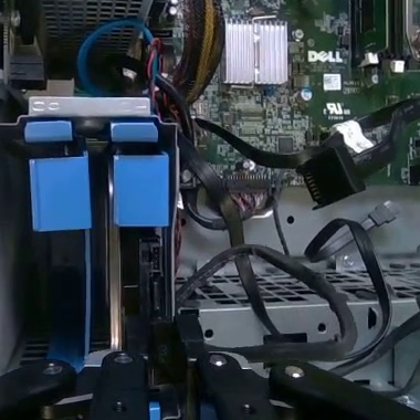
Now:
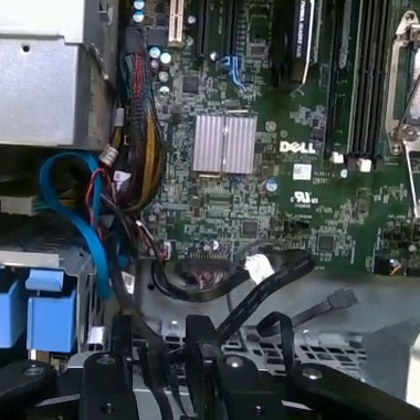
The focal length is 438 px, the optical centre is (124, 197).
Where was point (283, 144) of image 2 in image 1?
[311, 53]
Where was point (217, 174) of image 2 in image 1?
[249, 85]
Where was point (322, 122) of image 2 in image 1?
[346, 29]
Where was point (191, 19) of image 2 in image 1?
out of view
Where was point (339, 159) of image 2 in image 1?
[374, 60]
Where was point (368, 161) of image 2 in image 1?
[401, 62]
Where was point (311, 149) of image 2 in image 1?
[338, 58]
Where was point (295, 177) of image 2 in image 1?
[326, 87]
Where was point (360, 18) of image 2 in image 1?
out of view
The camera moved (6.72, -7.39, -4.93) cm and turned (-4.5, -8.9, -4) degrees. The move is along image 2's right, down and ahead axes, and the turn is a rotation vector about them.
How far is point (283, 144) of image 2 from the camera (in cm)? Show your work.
Match in image 1: (311, 53)
Lens distortion: small
Without the rotation = (311, 53) rotated by (4.5, 8.9, 4) degrees = (418, 17)
Parallax in x = 418 - 283 = 135 px
Pixels from centre = 418 - 124 = 294 px
Depth = (focal length * move right - pixels from centre * move ahead) / parallax = (438 * 6.72 - 294 * (-4.93)) / 135 = (2943.36 - (-1449.42)) / 135 = 4392.78 / 135 = 32.5 cm
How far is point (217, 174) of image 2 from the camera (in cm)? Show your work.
Match in image 1: (249, 85)
Lens distortion: small
Without the rotation = (249, 85) rotated by (4.5, 8.9, 4) degrees = (340, 52)
Parallax in x = 340 - 217 = 123 px
Pixels from centre = 340 - 124 = 216 px
Depth = (focal length * move right - pixels from centre * move ahead) / parallax = (438 * 6.72 - 216 * (-4.93)) / 123 = (2943.36 - (-1064.88)) / 123 = 4008.24 / 123 = 32.6 cm
